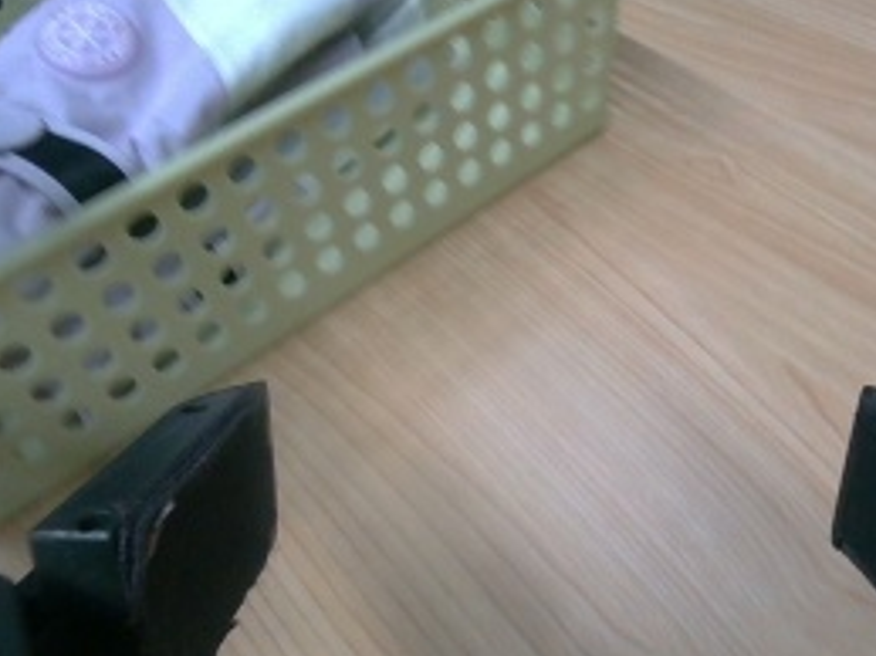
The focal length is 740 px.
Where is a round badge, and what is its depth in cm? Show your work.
Location: (86, 38)
Edge pixels: (38, 38), (136, 38)
Size in the image = 136 − 38 = 98 px
Physical size ≈ 3.0 cm
Distance = focal length × physical size ÷ size in the image = 740 × 3.0 ÷ 98 = 22.7 cm
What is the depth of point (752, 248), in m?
0.26
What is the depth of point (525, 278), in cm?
25.7
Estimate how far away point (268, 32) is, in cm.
24.6
